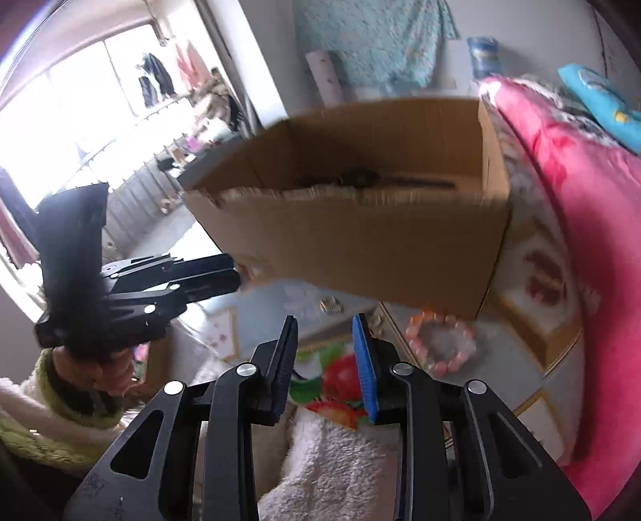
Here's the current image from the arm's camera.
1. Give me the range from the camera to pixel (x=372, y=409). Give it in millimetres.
69 millimetres
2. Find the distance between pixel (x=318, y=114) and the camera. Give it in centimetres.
31.8 centimetres
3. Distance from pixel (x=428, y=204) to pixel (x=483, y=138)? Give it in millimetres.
209 millimetres
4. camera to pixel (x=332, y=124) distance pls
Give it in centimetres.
32.2 centimetres
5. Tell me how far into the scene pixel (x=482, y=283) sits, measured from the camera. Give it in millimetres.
134 millimetres
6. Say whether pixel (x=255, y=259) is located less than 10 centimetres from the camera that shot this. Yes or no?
No
